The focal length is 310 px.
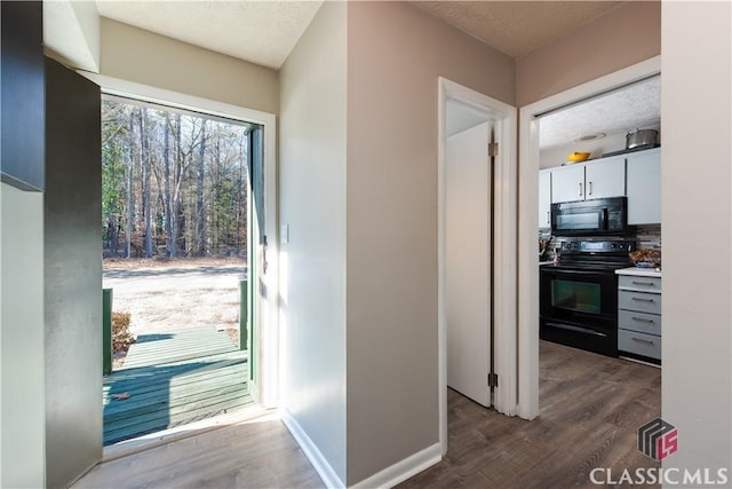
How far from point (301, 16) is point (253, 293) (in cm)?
183

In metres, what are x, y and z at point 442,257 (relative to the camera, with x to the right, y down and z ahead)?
(0.42, 0.07, 1.73)

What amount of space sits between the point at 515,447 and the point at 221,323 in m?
2.43

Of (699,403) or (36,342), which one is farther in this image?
(36,342)

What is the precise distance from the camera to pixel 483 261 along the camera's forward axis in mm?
2248

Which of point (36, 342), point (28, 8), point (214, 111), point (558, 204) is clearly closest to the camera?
point (28, 8)

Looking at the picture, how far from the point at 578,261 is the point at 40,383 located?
4940 mm

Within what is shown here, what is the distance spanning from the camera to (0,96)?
2.63ft

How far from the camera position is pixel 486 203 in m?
2.20

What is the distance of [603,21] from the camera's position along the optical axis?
174 cm

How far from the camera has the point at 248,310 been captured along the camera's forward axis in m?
2.44

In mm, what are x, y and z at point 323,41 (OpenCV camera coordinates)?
(-223, -1055, 1620)

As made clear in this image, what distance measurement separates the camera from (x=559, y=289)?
3695mm

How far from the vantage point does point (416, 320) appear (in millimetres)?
1648

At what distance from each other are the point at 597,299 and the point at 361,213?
3259 millimetres

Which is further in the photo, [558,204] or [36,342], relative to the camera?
[558,204]

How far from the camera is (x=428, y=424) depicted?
170 centimetres

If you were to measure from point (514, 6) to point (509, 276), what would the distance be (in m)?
1.57

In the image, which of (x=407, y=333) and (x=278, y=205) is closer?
(x=407, y=333)

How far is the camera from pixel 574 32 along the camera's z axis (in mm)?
1869

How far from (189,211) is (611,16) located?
290 centimetres

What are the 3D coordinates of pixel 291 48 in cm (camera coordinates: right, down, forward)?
(-48, -126, 200)

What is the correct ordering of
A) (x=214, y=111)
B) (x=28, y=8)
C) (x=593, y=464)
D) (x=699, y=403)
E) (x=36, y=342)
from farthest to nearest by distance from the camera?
(x=214, y=111) > (x=593, y=464) > (x=36, y=342) > (x=28, y=8) > (x=699, y=403)
